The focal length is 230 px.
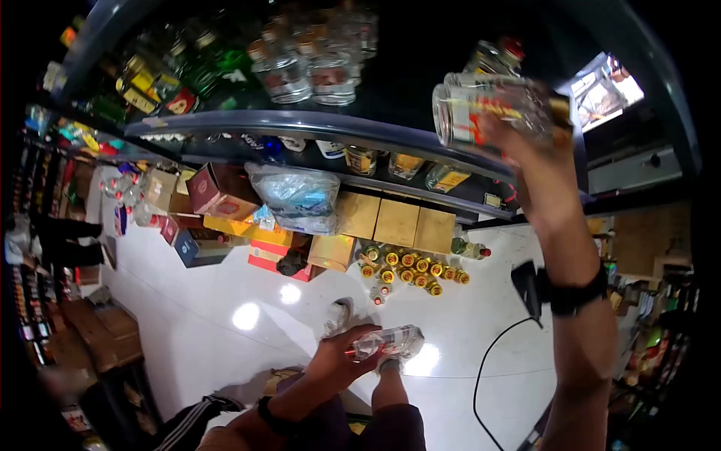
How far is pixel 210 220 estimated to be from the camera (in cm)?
79.7

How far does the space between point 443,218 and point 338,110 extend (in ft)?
1.73

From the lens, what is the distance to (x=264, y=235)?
78.7 cm

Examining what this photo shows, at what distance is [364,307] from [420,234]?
480mm

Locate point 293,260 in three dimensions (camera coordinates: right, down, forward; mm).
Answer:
(-240, 125, 854)

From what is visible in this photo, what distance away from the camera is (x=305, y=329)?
1.02 m

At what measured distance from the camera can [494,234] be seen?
0.99m

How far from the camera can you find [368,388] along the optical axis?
89.9 cm

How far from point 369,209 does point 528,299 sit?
1.928 feet

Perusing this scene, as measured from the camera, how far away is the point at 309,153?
0.63m

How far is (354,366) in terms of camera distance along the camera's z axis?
30.7 cm

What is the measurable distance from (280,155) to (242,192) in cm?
23.2

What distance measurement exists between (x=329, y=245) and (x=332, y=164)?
0.852 ft

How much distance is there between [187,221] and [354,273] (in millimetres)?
816

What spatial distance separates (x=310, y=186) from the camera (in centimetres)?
56.5

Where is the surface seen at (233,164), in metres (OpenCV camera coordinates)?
(-0.392, -0.200, 0.639)

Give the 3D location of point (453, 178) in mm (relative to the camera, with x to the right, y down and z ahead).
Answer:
(213, -108, 468)

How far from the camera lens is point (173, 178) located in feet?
2.62
